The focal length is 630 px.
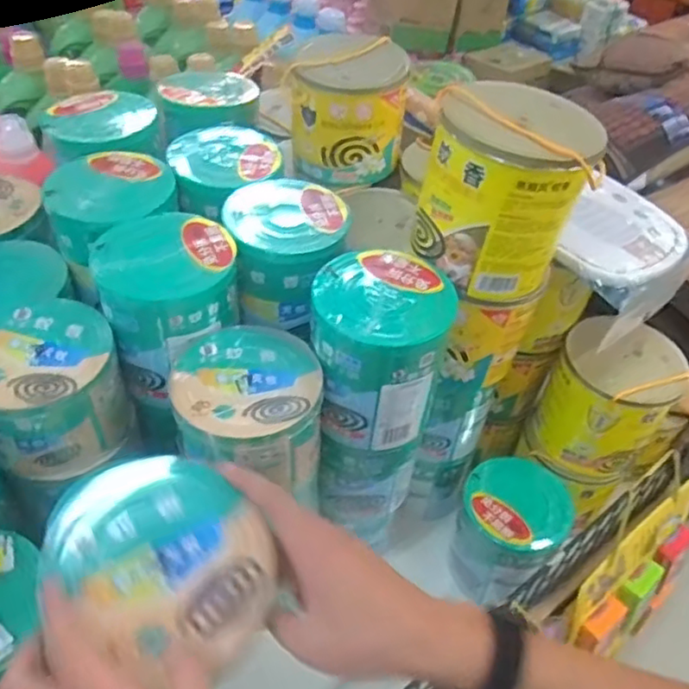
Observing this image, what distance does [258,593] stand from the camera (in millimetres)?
398

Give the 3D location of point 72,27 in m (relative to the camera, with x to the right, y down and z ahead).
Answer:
(-0.634, -0.740, 1.481)

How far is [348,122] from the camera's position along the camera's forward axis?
0.749 m

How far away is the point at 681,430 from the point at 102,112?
88.3 centimetres

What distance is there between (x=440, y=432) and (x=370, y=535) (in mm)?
174

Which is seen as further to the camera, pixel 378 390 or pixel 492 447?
pixel 492 447

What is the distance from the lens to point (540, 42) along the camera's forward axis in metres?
1.637

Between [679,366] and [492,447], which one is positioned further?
[492,447]

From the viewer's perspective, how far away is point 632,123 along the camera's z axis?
1106mm

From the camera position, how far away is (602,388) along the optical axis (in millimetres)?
744

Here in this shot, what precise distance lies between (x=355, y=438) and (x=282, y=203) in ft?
0.860

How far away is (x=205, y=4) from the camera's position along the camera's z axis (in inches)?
57.59

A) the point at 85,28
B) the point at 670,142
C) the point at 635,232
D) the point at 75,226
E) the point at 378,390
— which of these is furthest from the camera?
the point at 85,28

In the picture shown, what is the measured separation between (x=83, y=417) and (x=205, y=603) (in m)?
0.256

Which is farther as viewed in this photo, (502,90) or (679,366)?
(679,366)

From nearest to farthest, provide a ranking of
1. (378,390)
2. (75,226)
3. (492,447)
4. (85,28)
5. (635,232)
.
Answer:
1. (378,390)
2. (75,226)
3. (635,232)
4. (492,447)
5. (85,28)

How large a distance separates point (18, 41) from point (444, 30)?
3.008 feet

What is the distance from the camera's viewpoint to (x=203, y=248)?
24.04 inches

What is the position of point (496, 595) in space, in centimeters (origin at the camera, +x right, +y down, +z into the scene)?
(19.4, 32.0, 81.0)

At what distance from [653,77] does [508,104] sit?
0.943 meters

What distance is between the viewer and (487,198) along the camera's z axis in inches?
21.56

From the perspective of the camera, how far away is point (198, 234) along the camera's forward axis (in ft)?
2.044

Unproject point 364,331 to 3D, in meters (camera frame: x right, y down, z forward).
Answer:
(0.018, -0.012, 0.563)
